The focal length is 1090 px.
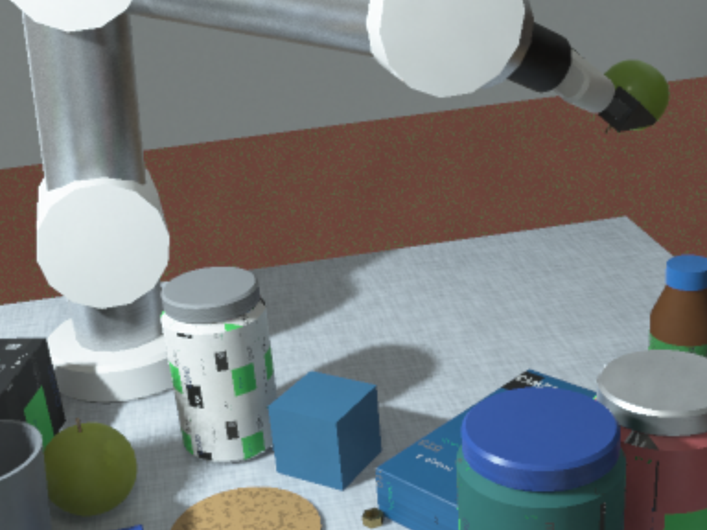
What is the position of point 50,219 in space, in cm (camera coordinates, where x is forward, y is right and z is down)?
(81.5, -22.7, -3.4)

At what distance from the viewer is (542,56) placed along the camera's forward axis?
84.2cm

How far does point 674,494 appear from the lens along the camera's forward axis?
0.559 m

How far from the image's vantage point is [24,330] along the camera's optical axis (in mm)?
1020

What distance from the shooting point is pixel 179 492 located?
0.751m

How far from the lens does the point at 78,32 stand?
0.789 metres

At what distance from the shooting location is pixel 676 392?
0.562 meters

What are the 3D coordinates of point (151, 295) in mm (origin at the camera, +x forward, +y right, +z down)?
(889, -166, 25)

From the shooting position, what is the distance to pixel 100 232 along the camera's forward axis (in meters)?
0.828

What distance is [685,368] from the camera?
1.916ft

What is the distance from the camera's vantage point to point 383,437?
79.7cm

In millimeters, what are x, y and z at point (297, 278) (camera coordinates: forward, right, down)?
(1080, -56, 14)
